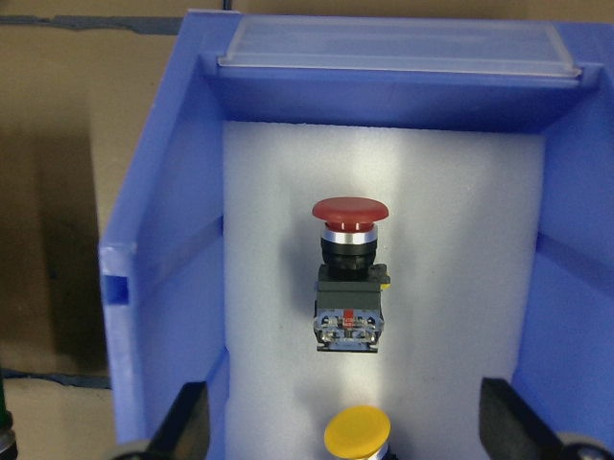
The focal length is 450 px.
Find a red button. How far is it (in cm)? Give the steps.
Location: (350, 215)
Edges: (314, 215), (388, 215)
Span in the image = 388 − 314 = 74 px
Actual span ≈ 3.8 cm
Distance = focal length × actual span ÷ span in the image = 450 × 3.8 ÷ 74 = 23.1 cm
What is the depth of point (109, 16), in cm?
26.5
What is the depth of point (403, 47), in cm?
20.0
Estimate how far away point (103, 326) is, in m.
0.31
